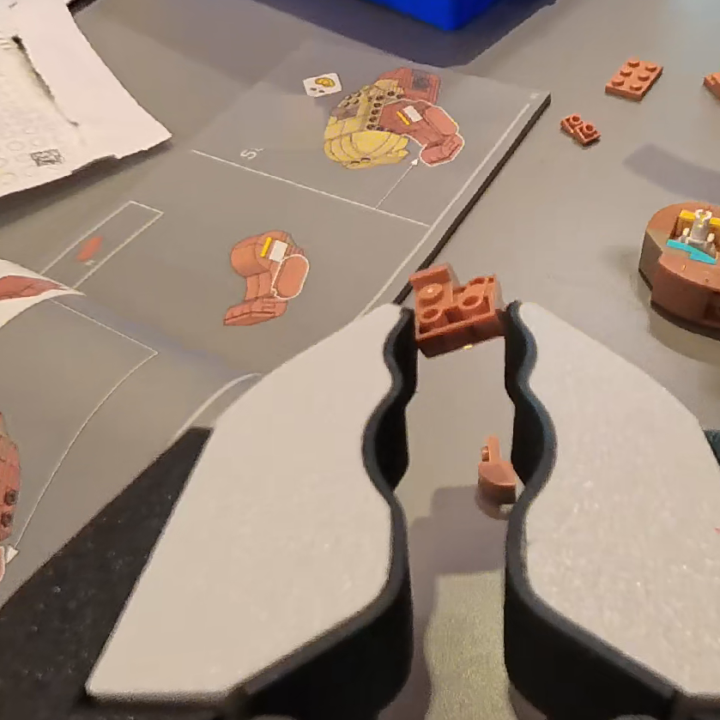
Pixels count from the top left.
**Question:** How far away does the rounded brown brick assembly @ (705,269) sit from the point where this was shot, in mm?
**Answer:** 197 mm.

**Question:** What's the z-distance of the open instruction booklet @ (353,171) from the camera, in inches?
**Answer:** 11.0 in.

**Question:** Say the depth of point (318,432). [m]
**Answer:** 0.095 m.

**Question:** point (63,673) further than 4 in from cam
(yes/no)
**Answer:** No.

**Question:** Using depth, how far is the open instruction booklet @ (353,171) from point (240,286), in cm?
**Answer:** 6.9 cm.

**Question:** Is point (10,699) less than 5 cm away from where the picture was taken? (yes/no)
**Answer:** No.

